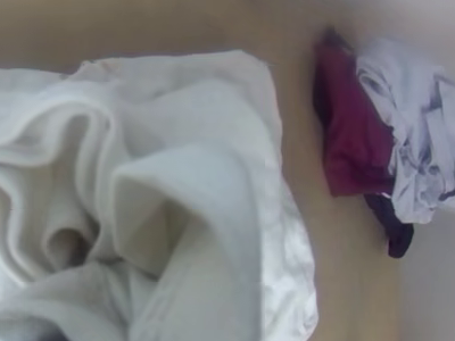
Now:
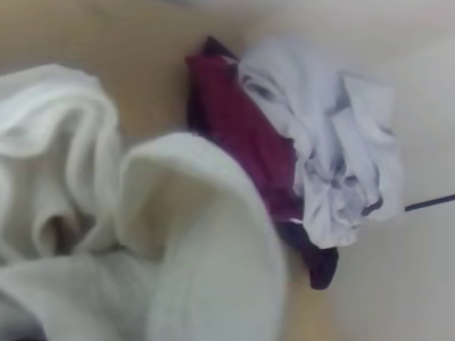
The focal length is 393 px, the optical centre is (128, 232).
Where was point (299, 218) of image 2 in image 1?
[389, 194]
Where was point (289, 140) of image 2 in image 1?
[390, 128]
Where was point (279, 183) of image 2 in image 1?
[378, 163]
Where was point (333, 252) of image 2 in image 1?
[410, 228]
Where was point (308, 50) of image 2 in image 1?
[411, 53]
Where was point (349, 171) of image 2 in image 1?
[434, 161]
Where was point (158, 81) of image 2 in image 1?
[292, 63]
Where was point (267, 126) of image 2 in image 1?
[375, 114]
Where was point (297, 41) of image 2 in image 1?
[402, 43]
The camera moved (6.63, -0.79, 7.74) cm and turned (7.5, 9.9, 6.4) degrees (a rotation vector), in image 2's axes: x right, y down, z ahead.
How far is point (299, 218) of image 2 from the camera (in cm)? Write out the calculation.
Match in image 1: (389, 194)
Lens distortion: too large to triangulate
Depth ~ 39.7 cm
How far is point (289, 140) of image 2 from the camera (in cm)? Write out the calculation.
Match in image 1: (390, 128)
Lens distortion: too large to triangulate
Depth ~ 36.1 cm
